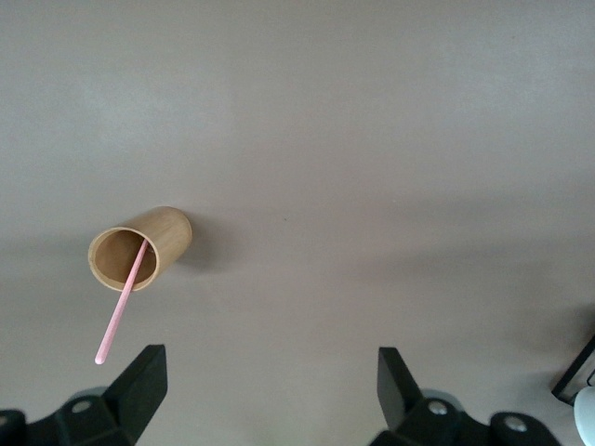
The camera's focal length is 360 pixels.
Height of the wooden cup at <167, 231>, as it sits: 12.0 cm
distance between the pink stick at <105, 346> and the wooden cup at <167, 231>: 15.1 cm
